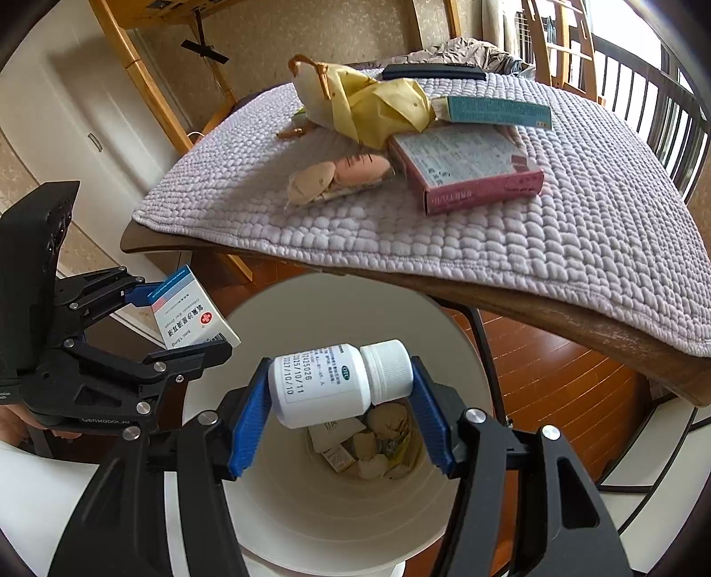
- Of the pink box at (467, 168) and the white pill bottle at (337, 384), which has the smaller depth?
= white pill bottle
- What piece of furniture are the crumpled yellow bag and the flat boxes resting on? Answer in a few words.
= A table with a quilted cover
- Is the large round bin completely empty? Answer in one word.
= No
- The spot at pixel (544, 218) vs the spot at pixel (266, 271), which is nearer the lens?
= spot at pixel (544, 218)
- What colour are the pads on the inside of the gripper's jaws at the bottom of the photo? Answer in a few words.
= Blue
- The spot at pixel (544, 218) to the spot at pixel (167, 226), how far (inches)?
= 13.0
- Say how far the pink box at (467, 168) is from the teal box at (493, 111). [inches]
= 2.7
